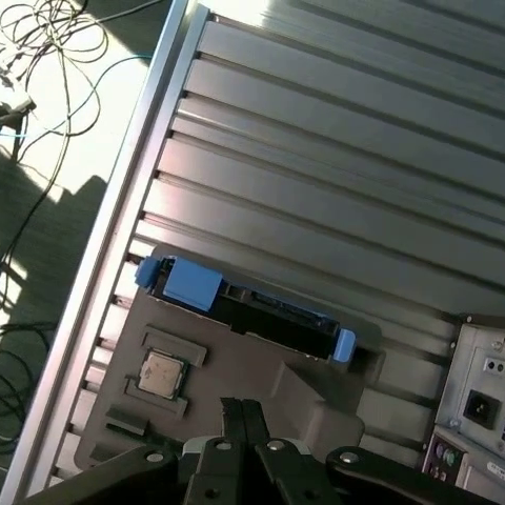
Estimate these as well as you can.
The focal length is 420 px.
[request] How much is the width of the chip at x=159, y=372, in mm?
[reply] 35
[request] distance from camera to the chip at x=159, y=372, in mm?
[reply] 350
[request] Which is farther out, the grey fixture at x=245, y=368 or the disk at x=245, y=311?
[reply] grey fixture
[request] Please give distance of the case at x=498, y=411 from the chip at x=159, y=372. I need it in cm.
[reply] 26.8
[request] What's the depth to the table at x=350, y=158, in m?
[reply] 0.385
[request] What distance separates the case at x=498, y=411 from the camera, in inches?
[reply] 12.5
